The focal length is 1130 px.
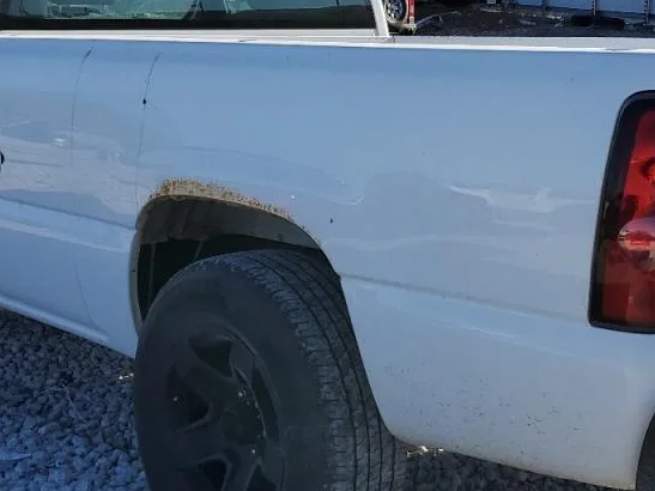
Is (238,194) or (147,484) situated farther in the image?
(147,484)

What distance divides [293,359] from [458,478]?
48.6 inches

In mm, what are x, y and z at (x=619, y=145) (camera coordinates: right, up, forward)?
(559, 191, 2124)

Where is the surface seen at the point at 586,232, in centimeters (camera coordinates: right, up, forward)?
(51, 2, 217)

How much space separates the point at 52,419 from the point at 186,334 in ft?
5.05

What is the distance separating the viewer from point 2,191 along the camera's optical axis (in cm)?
381

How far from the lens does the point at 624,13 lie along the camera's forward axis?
24.8 m

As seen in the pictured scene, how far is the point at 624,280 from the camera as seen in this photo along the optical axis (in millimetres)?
2152

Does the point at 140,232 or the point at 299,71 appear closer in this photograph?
the point at 299,71

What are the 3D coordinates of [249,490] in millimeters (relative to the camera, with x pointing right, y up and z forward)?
(-198, -634, 2955)

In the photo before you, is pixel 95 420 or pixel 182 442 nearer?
pixel 182 442

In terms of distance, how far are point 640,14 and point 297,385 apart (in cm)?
2307

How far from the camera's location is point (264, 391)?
2852mm

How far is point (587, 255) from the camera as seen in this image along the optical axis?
85.7 inches

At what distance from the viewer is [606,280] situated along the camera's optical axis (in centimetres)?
217

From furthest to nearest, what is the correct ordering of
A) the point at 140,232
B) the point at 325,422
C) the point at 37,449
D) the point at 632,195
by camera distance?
the point at 37,449 → the point at 140,232 → the point at 325,422 → the point at 632,195

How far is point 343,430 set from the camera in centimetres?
269

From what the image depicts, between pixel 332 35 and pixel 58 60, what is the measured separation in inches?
58.9

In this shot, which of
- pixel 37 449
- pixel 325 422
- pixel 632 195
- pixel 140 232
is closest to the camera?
pixel 632 195

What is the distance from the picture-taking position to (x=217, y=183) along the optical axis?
9.66 feet

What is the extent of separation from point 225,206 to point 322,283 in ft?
1.67

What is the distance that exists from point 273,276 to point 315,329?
0.20m

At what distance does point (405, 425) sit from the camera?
260 cm
